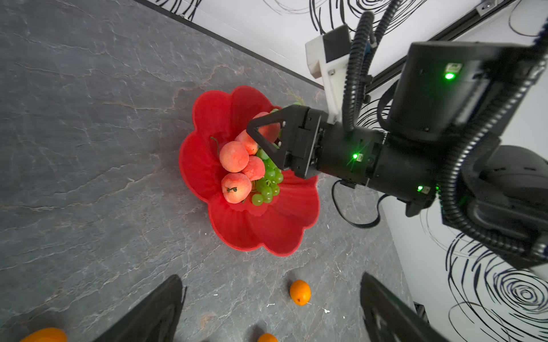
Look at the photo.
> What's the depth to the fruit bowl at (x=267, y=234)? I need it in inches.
It's roughly 11 in from the lens.
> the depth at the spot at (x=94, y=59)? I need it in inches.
About 9 in.
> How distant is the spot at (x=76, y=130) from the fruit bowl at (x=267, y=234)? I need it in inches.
About 10 in apart.
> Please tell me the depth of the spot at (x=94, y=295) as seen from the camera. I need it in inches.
Estimated at 7 in.
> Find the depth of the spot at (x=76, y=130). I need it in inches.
8 in or so.
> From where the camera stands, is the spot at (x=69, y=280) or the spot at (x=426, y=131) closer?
Going with the spot at (x=426, y=131).
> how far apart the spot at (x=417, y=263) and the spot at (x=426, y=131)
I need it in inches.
Best guess: 27 in.
